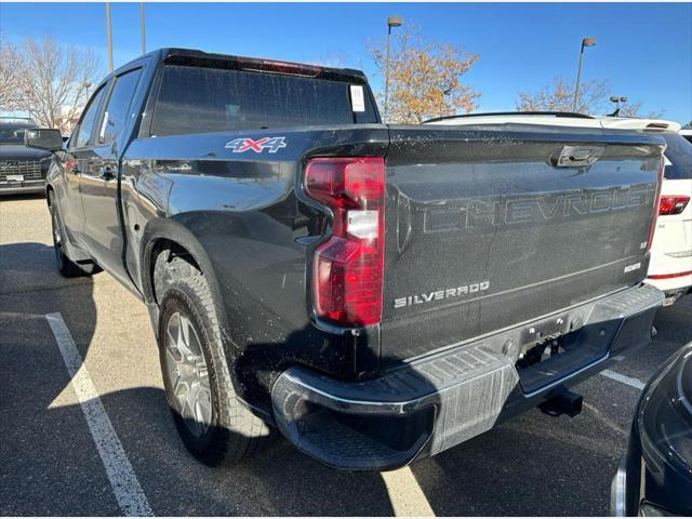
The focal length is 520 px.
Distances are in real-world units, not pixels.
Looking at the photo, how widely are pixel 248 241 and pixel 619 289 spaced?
2.07 m

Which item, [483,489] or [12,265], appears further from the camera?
[12,265]

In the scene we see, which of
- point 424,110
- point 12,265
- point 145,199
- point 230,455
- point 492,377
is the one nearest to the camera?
point 492,377

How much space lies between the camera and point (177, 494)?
238cm

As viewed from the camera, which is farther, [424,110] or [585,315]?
[424,110]

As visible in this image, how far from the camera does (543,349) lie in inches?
99.0

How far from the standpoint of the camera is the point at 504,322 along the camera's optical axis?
2.23 meters

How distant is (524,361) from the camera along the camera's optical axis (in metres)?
2.47

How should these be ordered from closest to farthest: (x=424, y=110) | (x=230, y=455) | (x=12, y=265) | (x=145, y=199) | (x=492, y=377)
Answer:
(x=492, y=377)
(x=230, y=455)
(x=145, y=199)
(x=12, y=265)
(x=424, y=110)

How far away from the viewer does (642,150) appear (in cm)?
267

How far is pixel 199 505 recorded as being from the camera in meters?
2.32

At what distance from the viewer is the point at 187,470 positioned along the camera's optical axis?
255 centimetres

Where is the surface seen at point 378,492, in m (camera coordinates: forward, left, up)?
(2.44, -0.15, -1.09)

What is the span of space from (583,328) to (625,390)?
130 cm

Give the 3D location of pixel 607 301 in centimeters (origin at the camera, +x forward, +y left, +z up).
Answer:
(269, -135, -22)

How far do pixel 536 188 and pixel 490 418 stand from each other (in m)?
0.94

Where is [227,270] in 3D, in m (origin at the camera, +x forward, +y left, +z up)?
(2.13, 0.48, -0.05)

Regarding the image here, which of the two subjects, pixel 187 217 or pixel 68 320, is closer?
pixel 187 217

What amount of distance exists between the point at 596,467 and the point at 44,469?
9.04 feet

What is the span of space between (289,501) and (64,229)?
416 centimetres

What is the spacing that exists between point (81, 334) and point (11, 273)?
8.55 feet

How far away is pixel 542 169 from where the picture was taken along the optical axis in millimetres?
2154

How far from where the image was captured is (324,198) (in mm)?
1691
